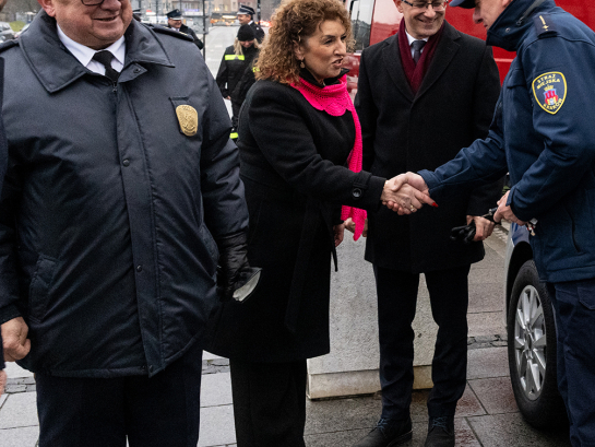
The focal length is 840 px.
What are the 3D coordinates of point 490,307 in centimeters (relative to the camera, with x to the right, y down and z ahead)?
(126, 55, 544)

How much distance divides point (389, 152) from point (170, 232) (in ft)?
4.76

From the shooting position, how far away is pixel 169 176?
228cm

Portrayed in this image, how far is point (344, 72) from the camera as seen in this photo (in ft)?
10.3

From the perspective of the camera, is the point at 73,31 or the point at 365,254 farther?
the point at 365,254

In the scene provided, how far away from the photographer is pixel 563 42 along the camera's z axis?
2.50 m

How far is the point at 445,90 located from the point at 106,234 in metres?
1.71

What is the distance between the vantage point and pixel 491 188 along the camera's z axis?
3.41m

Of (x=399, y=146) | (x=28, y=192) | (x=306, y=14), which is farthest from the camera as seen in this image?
(x=399, y=146)

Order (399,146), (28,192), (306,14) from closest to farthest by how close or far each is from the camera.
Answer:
(28,192) → (306,14) → (399,146)

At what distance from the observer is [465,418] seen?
3828mm

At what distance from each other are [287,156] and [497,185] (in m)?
0.98

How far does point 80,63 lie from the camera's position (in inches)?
88.6

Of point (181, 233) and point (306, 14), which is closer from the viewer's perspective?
point (181, 233)

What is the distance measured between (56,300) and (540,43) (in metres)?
1.61

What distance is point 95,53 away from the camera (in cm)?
228

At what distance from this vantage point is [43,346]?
2.25 m

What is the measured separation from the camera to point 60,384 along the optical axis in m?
2.34

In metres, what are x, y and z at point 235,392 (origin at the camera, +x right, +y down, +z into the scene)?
(-0.23, 0.63, 3.15)

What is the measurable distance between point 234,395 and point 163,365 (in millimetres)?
903

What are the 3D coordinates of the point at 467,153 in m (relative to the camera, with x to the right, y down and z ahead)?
(0.66, -0.27, 3.21)

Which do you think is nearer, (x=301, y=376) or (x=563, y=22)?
(x=563, y=22)

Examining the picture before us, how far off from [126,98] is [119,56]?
14cm
